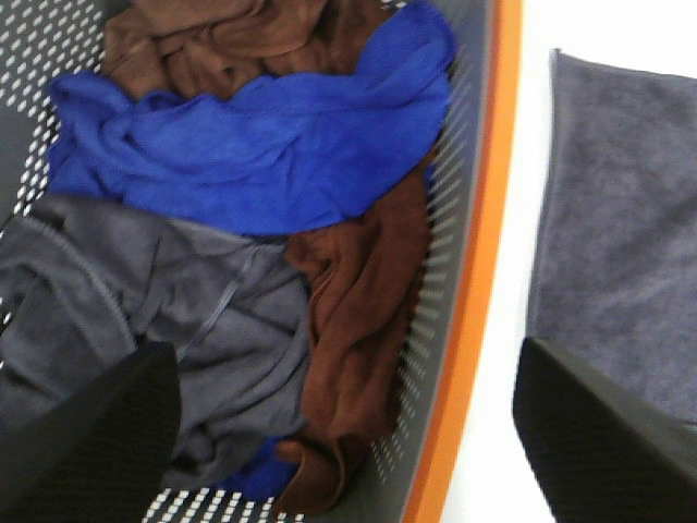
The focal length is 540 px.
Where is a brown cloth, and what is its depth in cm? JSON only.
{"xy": [190, 48], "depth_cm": 35.9}
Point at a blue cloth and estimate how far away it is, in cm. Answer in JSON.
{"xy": [294, 155], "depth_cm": 36.8}
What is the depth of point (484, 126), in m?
0.226
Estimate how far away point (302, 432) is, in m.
0.332
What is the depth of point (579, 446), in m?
0.094
